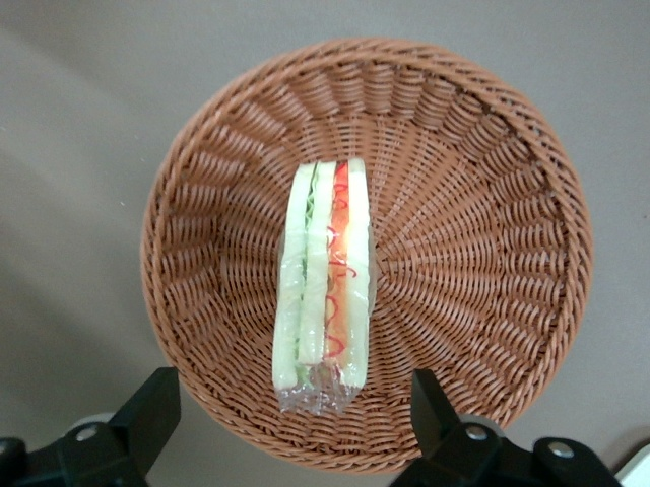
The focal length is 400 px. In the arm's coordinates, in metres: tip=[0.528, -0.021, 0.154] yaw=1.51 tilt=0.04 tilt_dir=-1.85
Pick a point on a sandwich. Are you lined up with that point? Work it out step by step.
Sandwich: pixel (323, 283)
Spot straight below the gripper: (304, 345)
Gap right in the image ≈ 0.009 m
Gap up in the image ≈ 0.025 m
Image right, in the arm's axes = (cos(yaw), sin(yaw)) = (cos(1.51), sin(1.51)) = (0.061, 0.998)
Image up, in the arm's axes = (-sin(yaw), cos(yaw)) = (-0.998, 0.061)
Move = gap right * image right + gap up * image up = 0.009 * (0.061, 0.998) + 0.025 * (-0.998, 0.061) = (-0.024, 0.011) m
New position = tip + move = (0.528, -0.021) + (-0.024, 0.011) = (0.504, -0.010) m
Distance to move = sqrt((-0.024)^2 + 0.011^2) = 0.026 m
Lined up (within 0.02 m)? 0.026 >= 0.02, so no
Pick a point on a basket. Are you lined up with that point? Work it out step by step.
Basket: pixel (477, 254)
Spot straight below the gripper: (304, 345)
Gap right in the image ≈ 0.119 m
Gap up in the image ≈ 0.026 m
Image right, in the arm's axes = (cos(yaw), sin(yaw)) = (cos(1.51), sin(1.51)) = (0.061, 0.998)
Image up, in the arm's axes = (-sin(yaw), cos(yaw)) = (-0.998, 0.061)
Move = gap right * image right + gap up * image up = 0.119 * (0.061, 0.998) + 0.026 * (-0.998, 0.061) = (-0.019, 0.120) m
New position = tip + move = (0.528, -0.021) + (-0.019, 0.120) = (0.509, 0.099) m
Distance to move = sqrt((-0.019)^2 + 0.120^2) = 0.121 m
Lined up (within 0.02 m)? 0.121 >= 0.02, so no
